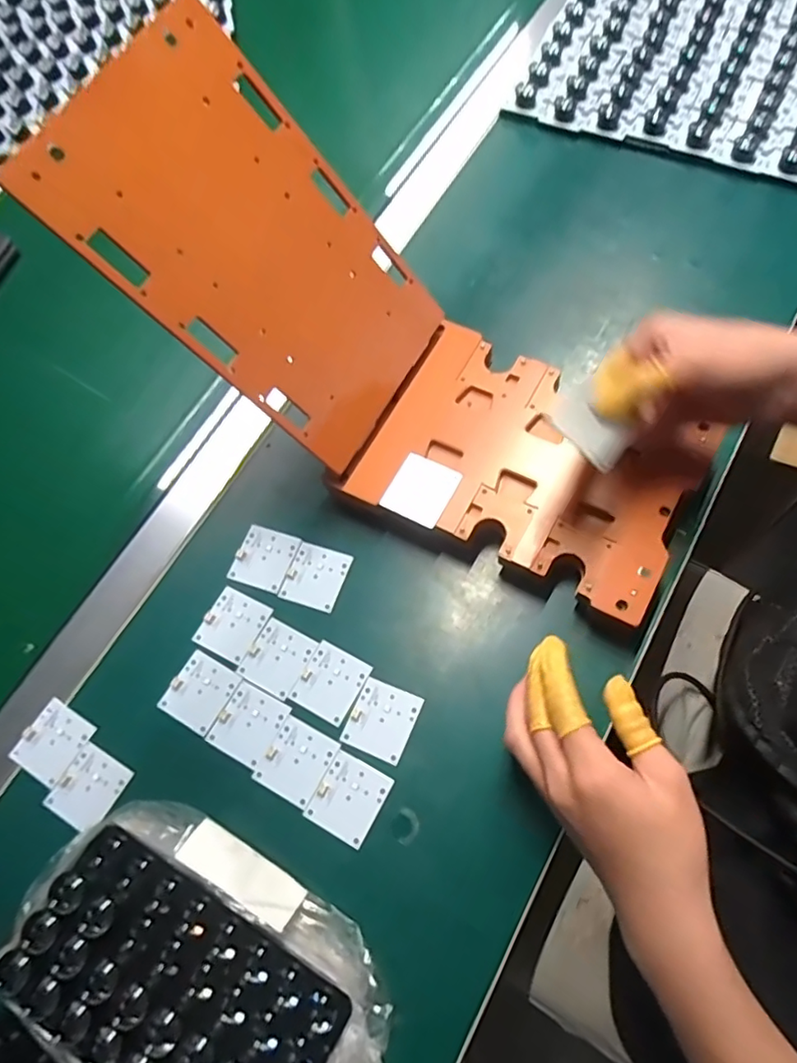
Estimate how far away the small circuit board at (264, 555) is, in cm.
44.9
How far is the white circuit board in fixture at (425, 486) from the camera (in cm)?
42.4
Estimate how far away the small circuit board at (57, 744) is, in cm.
41.4
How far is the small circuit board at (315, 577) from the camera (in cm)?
44.2
